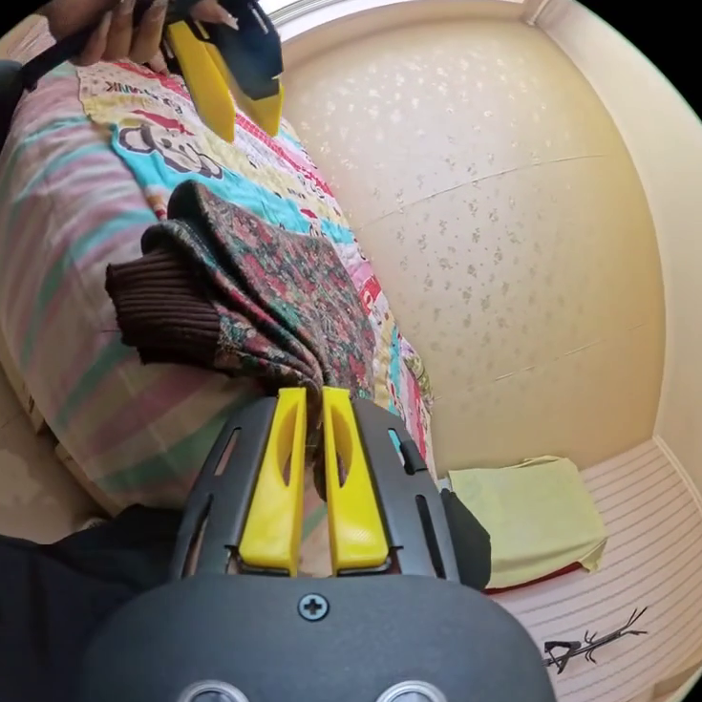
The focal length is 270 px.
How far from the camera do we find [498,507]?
1.804 meters

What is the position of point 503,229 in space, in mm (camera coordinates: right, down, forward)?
(1065, -864, 1641)

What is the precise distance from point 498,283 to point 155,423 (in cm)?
207.8

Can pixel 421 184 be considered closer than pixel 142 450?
No

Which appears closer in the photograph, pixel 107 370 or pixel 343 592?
pixel 343 592

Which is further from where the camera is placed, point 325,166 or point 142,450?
point 325,166

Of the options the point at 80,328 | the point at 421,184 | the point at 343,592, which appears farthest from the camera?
the point at 421,184

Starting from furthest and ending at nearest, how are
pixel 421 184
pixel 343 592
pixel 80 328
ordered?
pixel 421 184 → pixel 80 328 → pixel 343 592

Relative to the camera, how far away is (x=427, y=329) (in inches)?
76.91

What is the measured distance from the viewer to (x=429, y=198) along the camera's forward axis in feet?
5.394

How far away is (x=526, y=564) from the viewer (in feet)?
4.283

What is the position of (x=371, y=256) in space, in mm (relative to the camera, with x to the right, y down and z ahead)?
(148, -656, 1830)

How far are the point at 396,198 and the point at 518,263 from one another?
0.940 meters

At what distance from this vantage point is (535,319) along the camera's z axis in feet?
5.931

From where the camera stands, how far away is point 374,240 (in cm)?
178.9

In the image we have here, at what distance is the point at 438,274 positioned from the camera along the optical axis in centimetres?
181.4

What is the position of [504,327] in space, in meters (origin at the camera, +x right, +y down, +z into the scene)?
(1.152, -0.213, 1.866)

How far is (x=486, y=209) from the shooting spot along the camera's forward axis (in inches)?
63.48

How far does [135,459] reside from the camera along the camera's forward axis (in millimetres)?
179

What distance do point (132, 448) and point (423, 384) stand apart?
1.781m

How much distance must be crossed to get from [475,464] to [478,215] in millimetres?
2106

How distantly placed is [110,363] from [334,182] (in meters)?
1.913

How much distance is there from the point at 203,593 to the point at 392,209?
6.475ft
